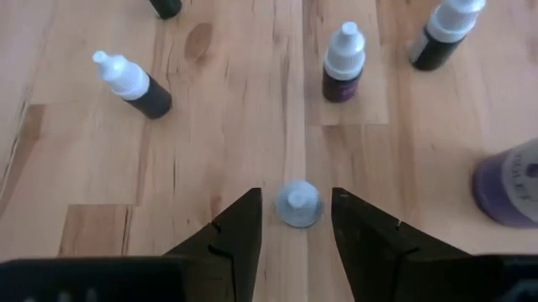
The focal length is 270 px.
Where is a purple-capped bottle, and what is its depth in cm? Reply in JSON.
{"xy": [505, 177], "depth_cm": 10.5}
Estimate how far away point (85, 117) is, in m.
0.164
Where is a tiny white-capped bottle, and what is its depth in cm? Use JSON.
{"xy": [299, 205], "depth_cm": 9.2}
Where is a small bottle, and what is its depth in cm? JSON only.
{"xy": [133, 84], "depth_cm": 12.9}
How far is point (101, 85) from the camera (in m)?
0.169
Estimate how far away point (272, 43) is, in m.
0.163
